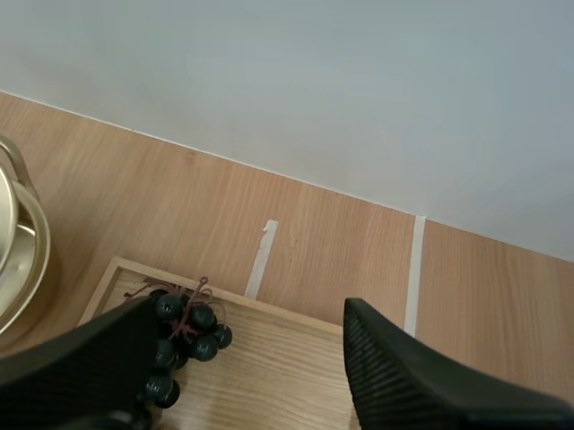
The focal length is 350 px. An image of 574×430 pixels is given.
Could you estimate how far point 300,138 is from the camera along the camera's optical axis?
1.115 feet

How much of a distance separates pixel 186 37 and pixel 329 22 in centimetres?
11.3

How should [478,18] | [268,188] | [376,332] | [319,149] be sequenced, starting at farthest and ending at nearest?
[268,188]
[319,149]
[478,18]
[376,332]

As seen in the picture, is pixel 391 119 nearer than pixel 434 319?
Yes

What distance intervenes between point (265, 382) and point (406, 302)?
164mm

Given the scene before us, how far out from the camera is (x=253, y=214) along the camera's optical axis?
0.38m

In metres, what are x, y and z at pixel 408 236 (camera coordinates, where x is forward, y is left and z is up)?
(0.393, -0.135, -0.021)

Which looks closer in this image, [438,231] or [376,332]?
[376,332]

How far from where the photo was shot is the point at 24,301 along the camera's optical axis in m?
0.25

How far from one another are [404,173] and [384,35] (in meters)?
0.15

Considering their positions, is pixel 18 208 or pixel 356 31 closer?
pixel 356 31

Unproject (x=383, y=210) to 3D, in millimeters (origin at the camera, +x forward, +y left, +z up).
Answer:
(403, -109, 10)

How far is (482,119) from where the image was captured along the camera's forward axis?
0.27m

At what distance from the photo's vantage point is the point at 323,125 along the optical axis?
0.32 metres

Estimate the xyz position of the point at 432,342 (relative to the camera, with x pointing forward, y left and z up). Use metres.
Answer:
(0.347, -0.144, -0.125)

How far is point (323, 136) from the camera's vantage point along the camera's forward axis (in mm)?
329

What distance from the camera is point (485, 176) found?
12.58 inches

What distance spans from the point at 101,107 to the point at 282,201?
0.22 meters

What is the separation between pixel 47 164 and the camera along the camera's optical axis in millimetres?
371

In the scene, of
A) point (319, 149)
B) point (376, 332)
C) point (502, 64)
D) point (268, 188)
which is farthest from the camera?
point (268, 188)

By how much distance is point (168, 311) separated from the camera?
277 mm

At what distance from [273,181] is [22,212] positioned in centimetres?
23.5

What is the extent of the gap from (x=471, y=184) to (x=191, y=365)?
0.31m
